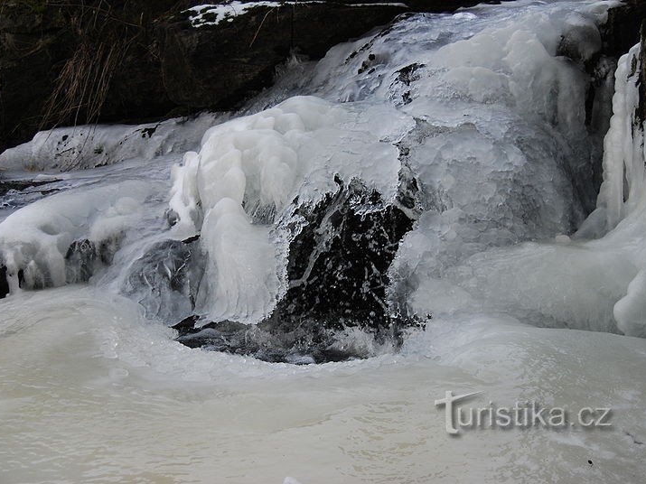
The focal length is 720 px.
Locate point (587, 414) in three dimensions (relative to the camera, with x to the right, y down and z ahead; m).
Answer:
(0.63, 0.41, 1.72)

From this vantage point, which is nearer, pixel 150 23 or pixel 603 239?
pixel 603 239

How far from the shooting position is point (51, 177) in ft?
17.9

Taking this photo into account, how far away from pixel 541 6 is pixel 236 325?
2.65 metres

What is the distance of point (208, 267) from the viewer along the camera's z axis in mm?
3423

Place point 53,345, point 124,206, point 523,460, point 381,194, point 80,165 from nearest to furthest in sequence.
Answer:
point 523,460 < point 53,345 < point 381,194 < point 124,206 < point 80,165

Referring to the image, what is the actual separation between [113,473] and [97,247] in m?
2.38

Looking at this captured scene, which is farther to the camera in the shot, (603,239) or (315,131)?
(315,131)

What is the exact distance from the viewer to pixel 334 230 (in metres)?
3.19

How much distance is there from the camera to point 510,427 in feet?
5.51

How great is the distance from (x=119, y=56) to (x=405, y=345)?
4299 millimetres

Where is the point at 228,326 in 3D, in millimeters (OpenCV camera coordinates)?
(-420, 374, 3193)

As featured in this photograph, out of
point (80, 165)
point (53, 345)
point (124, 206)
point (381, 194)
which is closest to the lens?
point (53, 345)

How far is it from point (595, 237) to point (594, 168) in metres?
0.57

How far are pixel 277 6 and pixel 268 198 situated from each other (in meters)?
2.14

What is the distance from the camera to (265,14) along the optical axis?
4971 mm

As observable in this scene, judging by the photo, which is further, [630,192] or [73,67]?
[73,67]

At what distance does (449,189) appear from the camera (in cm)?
321

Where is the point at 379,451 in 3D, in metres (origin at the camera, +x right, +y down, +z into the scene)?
(0.13, 0.47, 1.63)

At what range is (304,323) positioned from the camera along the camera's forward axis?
10.2ft

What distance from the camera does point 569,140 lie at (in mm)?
3591

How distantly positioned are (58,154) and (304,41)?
245 cm

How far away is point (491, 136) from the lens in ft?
11.1
